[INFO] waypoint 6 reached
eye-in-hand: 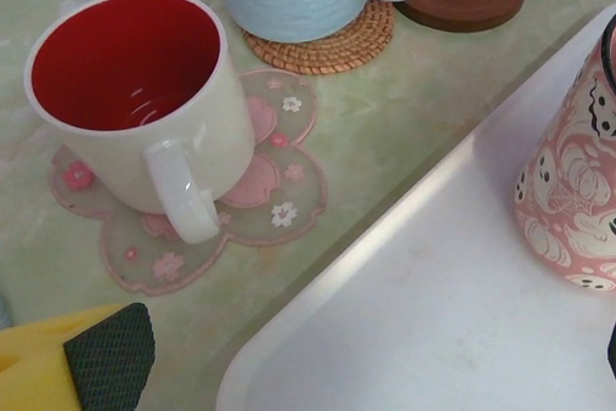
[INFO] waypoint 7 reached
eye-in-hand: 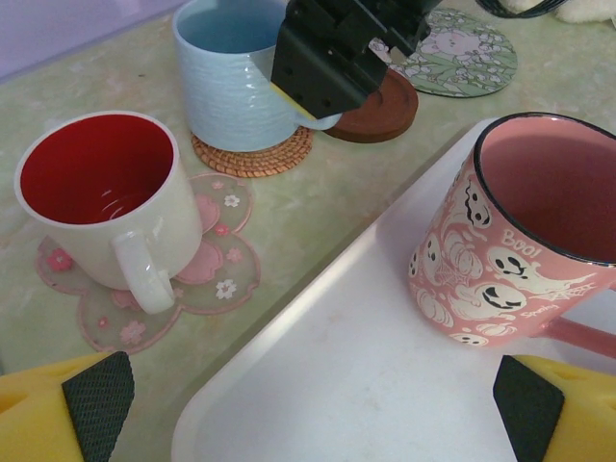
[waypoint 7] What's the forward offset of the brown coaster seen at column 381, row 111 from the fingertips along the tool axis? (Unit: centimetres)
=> 29.5
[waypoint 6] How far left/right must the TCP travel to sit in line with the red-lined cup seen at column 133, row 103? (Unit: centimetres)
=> left by 13.8
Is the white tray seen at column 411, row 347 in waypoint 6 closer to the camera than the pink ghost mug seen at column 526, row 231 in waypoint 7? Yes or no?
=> no
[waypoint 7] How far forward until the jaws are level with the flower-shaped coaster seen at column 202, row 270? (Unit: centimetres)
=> 14.5
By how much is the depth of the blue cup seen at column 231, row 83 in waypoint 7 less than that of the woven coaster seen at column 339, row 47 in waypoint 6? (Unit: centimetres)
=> 5.8
